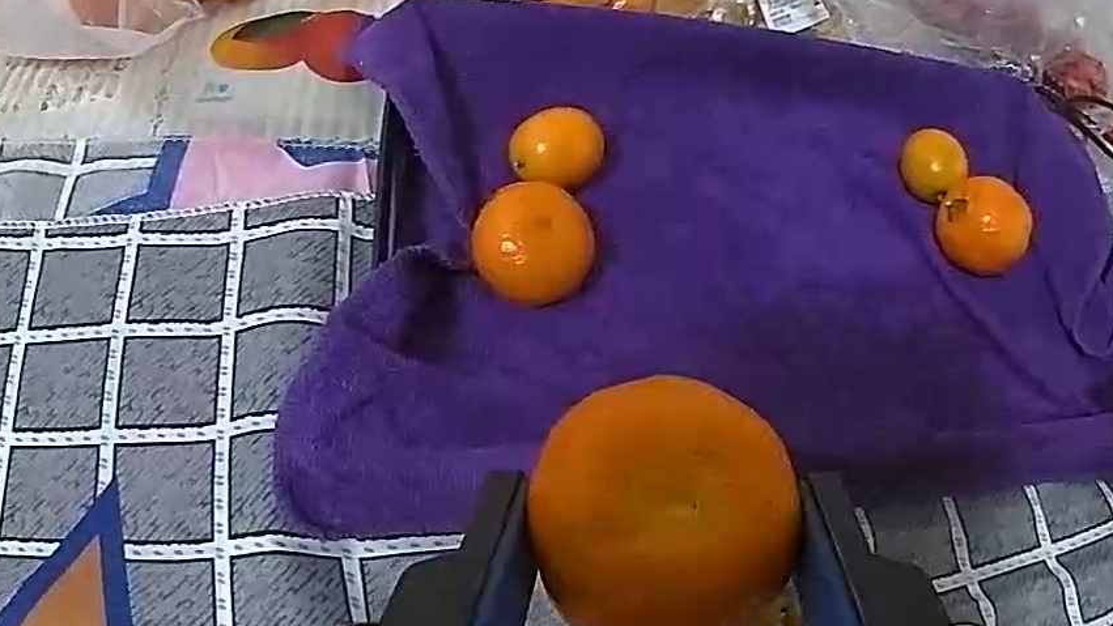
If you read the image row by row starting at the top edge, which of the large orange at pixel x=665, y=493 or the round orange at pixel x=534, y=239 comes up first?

the round orange

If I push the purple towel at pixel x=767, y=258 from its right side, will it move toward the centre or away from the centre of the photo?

toward the centre

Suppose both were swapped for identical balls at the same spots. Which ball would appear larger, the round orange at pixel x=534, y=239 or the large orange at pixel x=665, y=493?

the large orange

